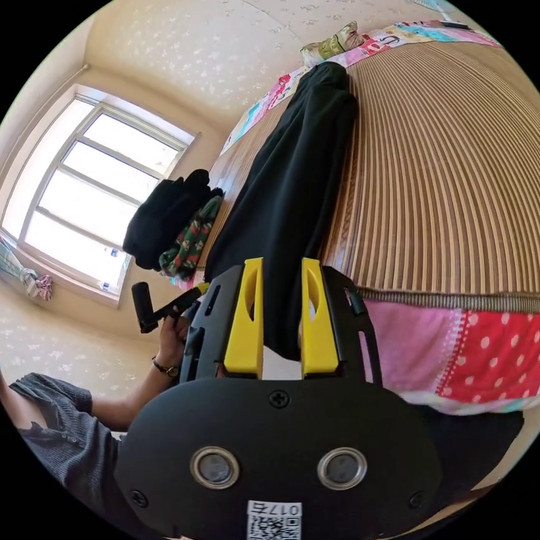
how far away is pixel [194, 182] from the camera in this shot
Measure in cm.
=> 48.9cm
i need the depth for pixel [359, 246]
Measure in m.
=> 0.145m
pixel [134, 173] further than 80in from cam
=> nope
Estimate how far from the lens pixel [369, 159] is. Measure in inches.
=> 6.4in
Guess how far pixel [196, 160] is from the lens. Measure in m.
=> 1.356m
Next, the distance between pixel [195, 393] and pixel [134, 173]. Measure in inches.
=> 76.1in
